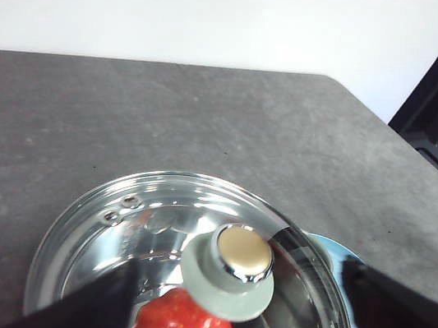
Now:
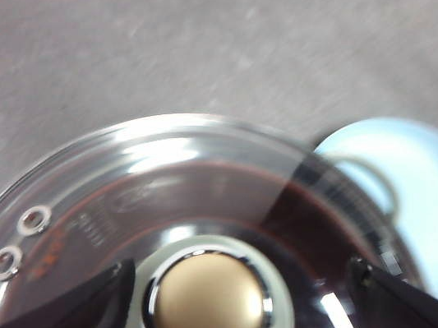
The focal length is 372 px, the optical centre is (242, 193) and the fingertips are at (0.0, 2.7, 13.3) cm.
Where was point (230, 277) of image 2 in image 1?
[255, 240]
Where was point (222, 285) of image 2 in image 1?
[251, 242]
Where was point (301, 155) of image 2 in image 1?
[285, 224]
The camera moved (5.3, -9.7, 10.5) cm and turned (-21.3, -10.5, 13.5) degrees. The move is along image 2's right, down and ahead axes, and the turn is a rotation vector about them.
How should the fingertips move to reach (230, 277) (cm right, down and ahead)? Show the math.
In image 1: (255, 240)
Lens distortion: small
With the camera's turn undone = (255, 240) rotated by (21.3, 10.5, -13.5) degrees = (320, 87)
Disparity in y = 87 - 277 = -190 px
Pixels from centre = 87 - 193 = -106 px
Depth = (focal length * move down - pixels from centre * move ahead) / disparity = (372 * (-9.7) - (-106) * 10.5) / (-190) = (-3608.4 - (-1113)) / (-190) = -2495.4 / (-190) = 13.1 cm
Right of the camera = (x - centre x) * depth / focal length = (230 - 242) * 13.1 / 372 = -0.4 cm
Down from the camera = (y - centre y) * depth / focal length = (277 - 193) * 13.1 / 372 = 3.0 cm
Offset = (right, down, depth) - fingertips = (-0.4, 3.0, 13.1) - (0.0, 2.7, 13.3) = (-0.4, 0.3, -0.2) cm
Is that point where the fingertips would close? yes
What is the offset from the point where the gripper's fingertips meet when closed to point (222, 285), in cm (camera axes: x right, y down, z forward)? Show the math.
In image 1: (251, 242)
Lens distortion: small
With the camera's turn undone = (251, 242) rotated by (21.3, 10.5, -13.5) degrees = (316, 90)
Disparity in y = 90 - 285 = -195 px
Pixels from centre = 90 - 193 = -103 px
Depth = (focal length * move down - pixels from centre * move ahead) / disparity = (372 * (-9.7) - (-103) * 10.5) / (-195) = (-3608.4 - (-1081.5)) / (-195) = -2526.9 / (-195) = 13.0 cm
Right of the camera = (x - centre x) * depth / focal length = (222 - 242) * 13.0 / 372 = -0.7 cm
Down from the camera = (y - centre y) * depth / focal length = (285 - 193) * 13.0 / 372 = 3.2 cm
Offset = (right, down, depth) - fingertips = (-0.7, 3.2, 13.0) - (0.0, 2.7, 13.3) = (-0.7, 0.5, -0.3) cm
Is that point where the fingertips would close? yes
